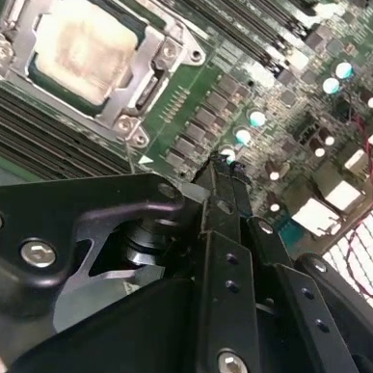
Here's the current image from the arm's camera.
Which is the far one, the cpu seen at (85, 44) or pixel (19, 330)? Answer: the cpu seen at (85, 44)
Estimate, in the real 3D scene, the distance from the cpu seen at (85, 44) to pixel (306, 100). Use cm. Answer: 11.8 centimetres
Which one is more in the foreground, pixel (257, 349) or pixel (306, 100)? Answer: pixel (257, 349)
Which is at less depth: pixel (156, 120) or pixel (219, 161)? Answer: pixel (219, 161)
